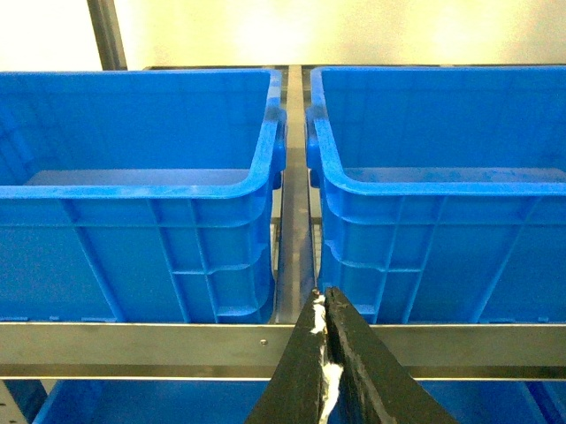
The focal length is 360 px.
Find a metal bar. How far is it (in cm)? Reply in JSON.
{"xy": [107, 34], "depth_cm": 87.7}
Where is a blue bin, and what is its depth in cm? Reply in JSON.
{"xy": [140, 176], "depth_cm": 56.7}
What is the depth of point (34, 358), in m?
0.36
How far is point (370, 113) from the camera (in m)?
0.52
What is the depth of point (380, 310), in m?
0.32
